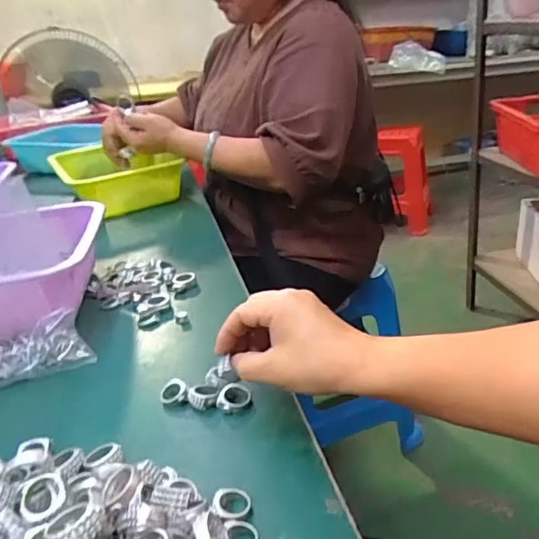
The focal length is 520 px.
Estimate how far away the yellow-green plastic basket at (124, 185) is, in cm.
93.6
